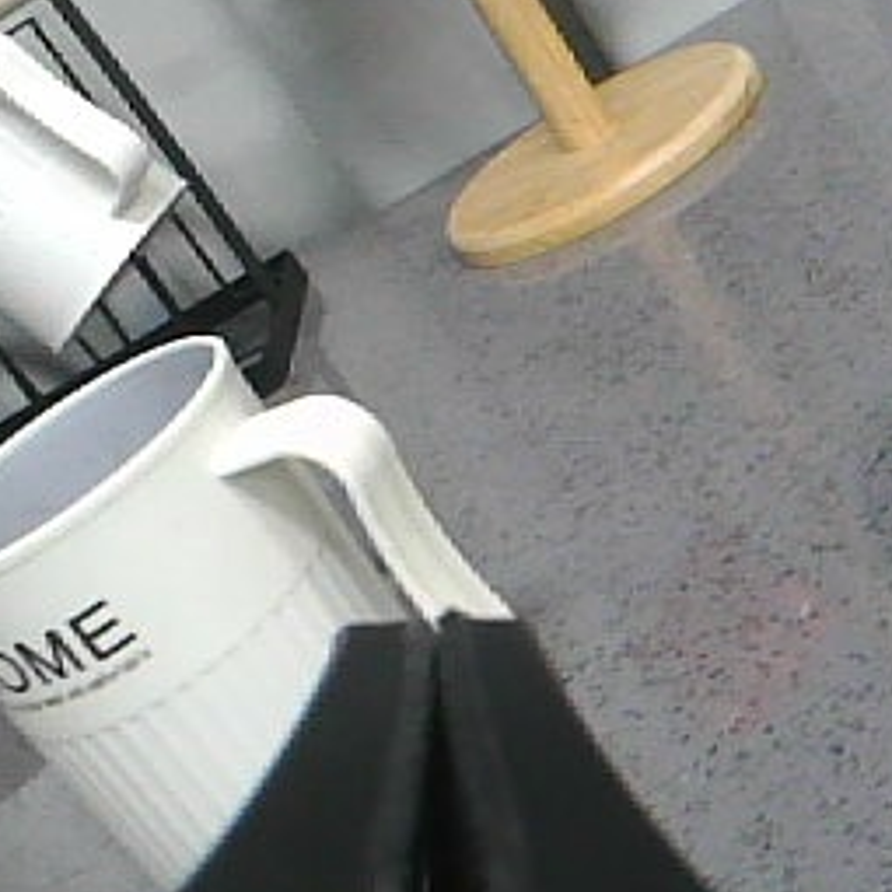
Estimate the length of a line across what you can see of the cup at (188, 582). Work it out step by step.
Actual span ≈ 9.3 cm
Opposite edges: (19, 721), (379, 427)
Apparent span = sqrt((379 - 19)^2 + (721 - 427)^2) = 465 px
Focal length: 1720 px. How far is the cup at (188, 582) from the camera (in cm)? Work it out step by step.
Distance from the camera = focal length * actual span / apparent span = 1720 * 9.3 / 465 = 34.4 cm
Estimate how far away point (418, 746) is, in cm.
9.3
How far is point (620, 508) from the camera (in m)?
0.42
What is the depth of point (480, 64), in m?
0.77
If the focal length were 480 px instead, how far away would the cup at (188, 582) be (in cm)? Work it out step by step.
Distance from the camera = focal length * actual span / apparent span = 480 * 9.3 / 465 = 9.6 cm
